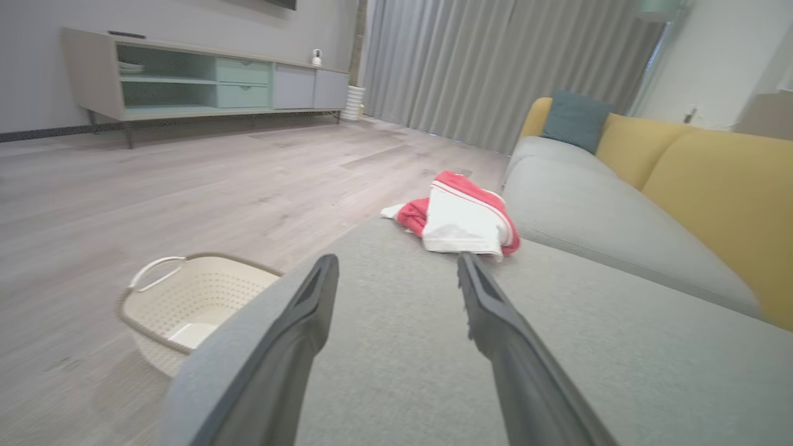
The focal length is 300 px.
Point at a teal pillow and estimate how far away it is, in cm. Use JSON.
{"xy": [579, 113], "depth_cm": 244.4}
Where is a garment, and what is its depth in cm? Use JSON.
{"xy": [461, 222], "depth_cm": 40.6}
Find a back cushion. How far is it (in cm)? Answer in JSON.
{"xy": [720, 183], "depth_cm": 92.1}
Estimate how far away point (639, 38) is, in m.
2.823
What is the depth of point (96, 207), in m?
0.983
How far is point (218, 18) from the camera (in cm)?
193.6
